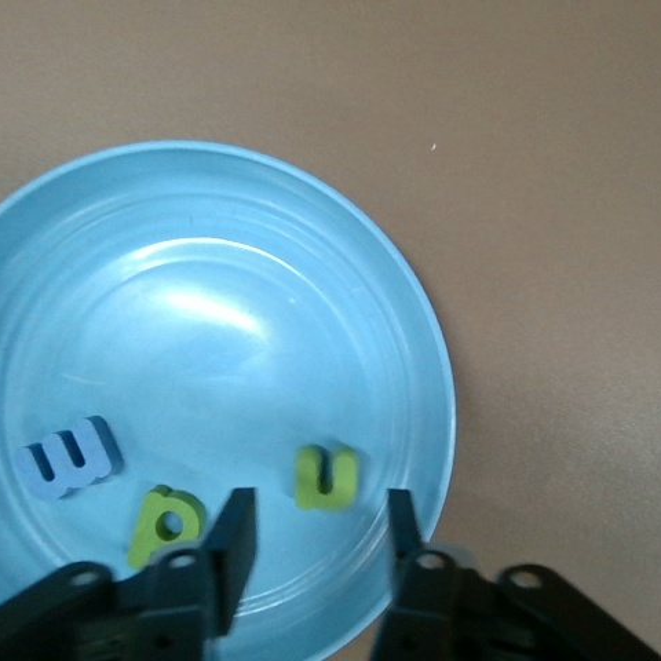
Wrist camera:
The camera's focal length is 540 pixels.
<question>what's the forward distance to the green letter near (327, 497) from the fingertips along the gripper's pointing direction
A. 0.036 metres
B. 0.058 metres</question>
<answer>A</answer>
